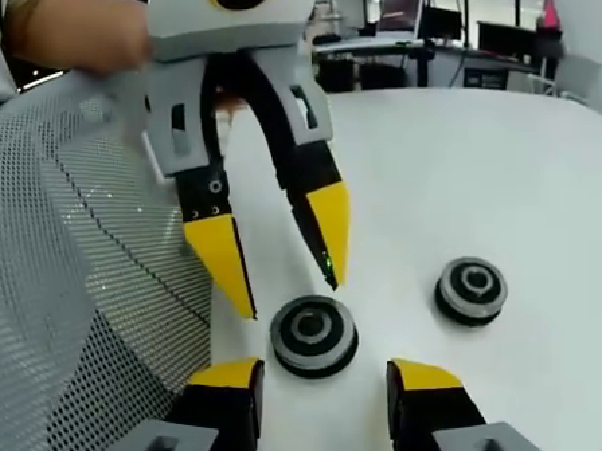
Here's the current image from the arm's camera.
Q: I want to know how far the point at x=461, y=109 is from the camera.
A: 43.5 cm
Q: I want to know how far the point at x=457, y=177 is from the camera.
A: 25.3 cm
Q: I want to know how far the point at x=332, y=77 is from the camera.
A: 307.1 cm
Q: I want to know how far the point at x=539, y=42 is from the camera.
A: 130.7 cm
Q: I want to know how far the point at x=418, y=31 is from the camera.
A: 51.5 cm
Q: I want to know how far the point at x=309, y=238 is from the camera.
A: 14.0 cm
